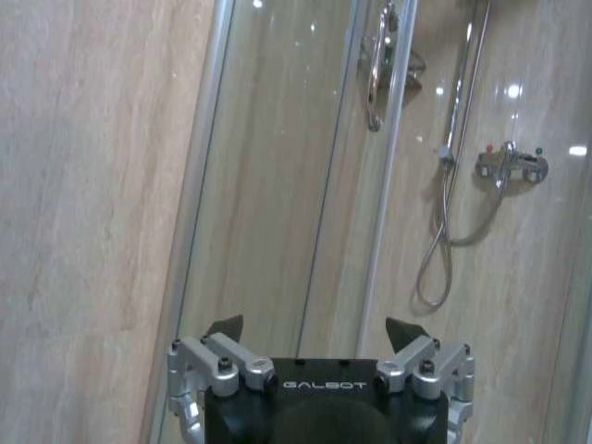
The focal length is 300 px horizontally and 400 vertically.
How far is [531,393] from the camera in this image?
902 millimetres

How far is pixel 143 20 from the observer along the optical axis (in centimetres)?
58.7

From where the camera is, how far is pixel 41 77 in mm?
483

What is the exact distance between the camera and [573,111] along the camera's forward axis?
0.95 meters

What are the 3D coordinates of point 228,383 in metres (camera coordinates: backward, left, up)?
(-0.122, 0.030, -0.048)

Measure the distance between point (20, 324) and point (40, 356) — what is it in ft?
0.18

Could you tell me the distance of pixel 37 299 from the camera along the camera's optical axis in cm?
51.5

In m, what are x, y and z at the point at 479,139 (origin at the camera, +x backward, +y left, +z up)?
(-1.076, -0.640, 0.231)

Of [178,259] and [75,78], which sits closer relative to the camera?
[75,78]

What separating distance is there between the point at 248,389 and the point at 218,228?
55.3 cm

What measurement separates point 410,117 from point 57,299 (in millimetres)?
1199

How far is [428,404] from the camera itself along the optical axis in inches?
4.61

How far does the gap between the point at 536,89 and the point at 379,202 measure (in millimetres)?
909

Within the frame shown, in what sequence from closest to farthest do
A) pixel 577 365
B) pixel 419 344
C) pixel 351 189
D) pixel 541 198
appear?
pixel 419 344 < pixel 351 189 < pixel 577 365 < pixel 541 198

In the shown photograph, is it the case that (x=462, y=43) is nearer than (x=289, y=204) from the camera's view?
No

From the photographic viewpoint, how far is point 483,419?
964 mm

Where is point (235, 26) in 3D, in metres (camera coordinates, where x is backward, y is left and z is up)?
(-0.702, 0.155, 0.350)

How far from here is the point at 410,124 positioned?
4.005 feet

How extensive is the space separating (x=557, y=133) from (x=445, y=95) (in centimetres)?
36.4

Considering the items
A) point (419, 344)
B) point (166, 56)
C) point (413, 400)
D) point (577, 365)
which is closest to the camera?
point (413, 400)

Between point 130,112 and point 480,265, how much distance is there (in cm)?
107.4

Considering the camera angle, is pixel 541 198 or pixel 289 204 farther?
pixel 541 198

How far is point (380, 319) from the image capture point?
3.805ft
